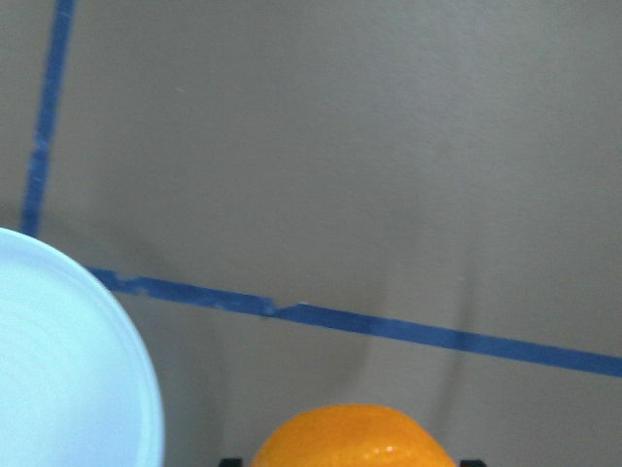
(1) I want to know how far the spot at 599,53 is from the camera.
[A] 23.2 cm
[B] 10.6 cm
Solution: [A]
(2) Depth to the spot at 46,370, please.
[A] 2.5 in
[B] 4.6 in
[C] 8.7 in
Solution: [C]
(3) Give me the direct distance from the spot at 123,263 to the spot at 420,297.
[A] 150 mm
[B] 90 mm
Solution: [A]
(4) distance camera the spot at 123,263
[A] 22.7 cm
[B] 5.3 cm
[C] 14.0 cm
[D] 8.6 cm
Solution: [A]
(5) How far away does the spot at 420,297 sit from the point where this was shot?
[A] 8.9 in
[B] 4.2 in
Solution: [A]
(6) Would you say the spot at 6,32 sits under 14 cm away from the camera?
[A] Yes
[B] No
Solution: [B]
